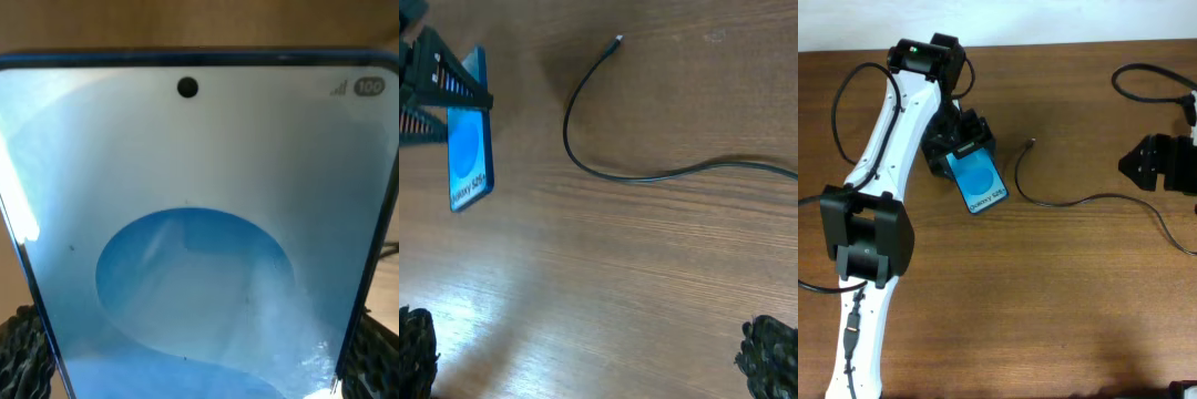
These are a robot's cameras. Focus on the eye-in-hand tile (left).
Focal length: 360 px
[request] how far away is the phone at [195, 222] from the camera in this shot
In inches, please.
[reply] about 2.8 in
[request] how far away is the spot at pixel [101, 115] from the camera in this shot
In inches, please.
[reply] about 2.4 in
[request] how far away is the spot at pixel [339, 243] from the camera in this shot
In inches, please.
[reply] about 2.8 in
